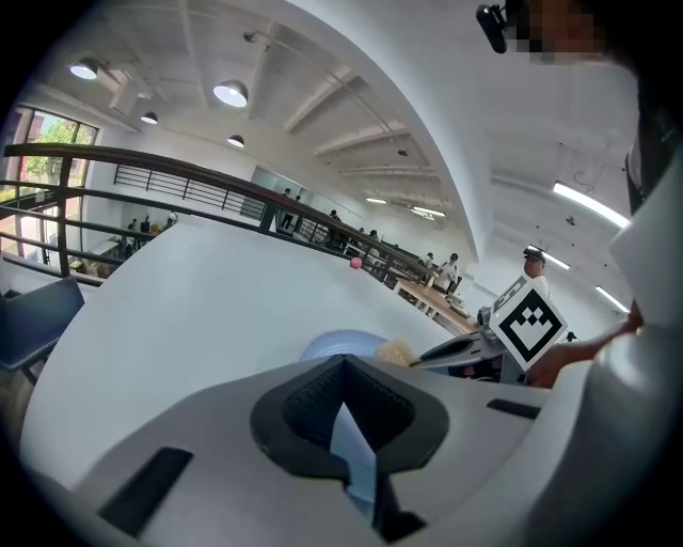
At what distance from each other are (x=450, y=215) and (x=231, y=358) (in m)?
6.050

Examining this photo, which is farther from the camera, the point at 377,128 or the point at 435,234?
the point at 435,234

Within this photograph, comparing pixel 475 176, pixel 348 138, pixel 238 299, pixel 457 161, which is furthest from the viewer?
pixel 348 138

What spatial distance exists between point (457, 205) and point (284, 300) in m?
2.938

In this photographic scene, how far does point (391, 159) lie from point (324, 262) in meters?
4.687

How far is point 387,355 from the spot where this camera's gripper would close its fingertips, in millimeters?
129

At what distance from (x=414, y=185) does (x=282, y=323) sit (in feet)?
18.627

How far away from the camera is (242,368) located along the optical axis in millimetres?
156

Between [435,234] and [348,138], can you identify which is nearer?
[348,138]

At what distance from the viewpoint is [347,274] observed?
80.1 cm

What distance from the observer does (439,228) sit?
522.5 centimetres

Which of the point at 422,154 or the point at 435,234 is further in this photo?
the point at 435,234

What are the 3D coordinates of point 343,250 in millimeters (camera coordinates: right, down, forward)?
(49, -742, 4986)

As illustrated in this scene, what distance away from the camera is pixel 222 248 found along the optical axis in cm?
42.1

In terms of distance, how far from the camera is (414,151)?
9.856 ft

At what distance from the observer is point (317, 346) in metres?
0.211

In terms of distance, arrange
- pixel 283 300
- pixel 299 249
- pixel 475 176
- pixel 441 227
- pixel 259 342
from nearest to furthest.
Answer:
1. pixel 259 342
2. pixel 283 300
3. pixel 299 249
4. pixel 475 176
5. pixel 441 227

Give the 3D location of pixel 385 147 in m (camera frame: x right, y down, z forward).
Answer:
(1.154, -3.298, 3.486)

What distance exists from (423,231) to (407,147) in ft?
10.746

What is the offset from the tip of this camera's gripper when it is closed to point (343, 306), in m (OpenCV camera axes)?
(-0.004, 0.034, 0.324)

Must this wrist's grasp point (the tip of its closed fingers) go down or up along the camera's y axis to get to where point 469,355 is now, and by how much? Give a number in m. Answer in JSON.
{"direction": "down", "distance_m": 0.043}

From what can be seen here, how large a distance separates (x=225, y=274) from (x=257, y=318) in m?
0.158

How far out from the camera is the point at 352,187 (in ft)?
19.950

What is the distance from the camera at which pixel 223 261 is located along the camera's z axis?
0.358 m

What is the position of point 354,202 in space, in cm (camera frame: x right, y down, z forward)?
(54.3, -292.9, 621.5)

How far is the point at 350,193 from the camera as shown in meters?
6.164

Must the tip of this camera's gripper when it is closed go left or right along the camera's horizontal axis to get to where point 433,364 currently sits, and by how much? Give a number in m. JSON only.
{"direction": "right", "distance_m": 0.111}
